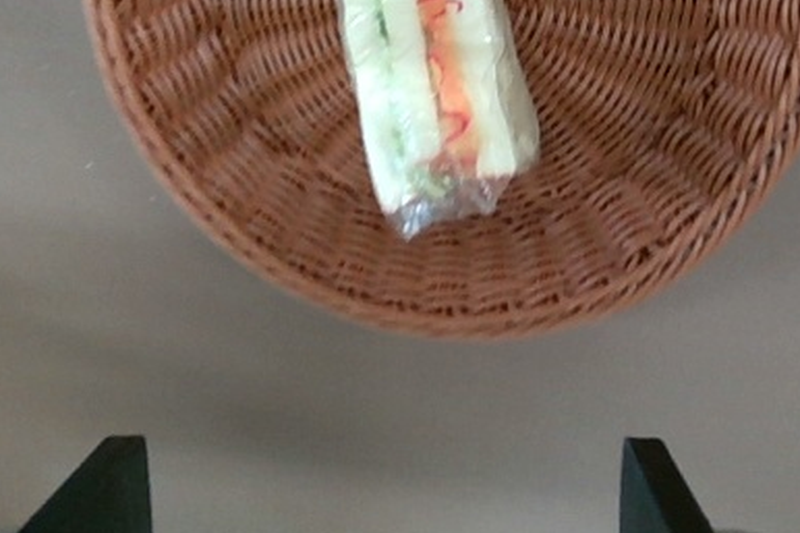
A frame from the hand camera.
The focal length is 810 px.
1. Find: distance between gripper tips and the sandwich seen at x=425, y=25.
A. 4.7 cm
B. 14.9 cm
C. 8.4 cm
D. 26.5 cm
B
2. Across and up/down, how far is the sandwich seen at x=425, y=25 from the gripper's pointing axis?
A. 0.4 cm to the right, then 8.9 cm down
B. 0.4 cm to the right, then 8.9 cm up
B
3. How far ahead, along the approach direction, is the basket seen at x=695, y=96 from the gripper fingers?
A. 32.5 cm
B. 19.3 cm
B
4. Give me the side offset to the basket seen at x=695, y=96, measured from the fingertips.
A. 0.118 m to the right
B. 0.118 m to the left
A
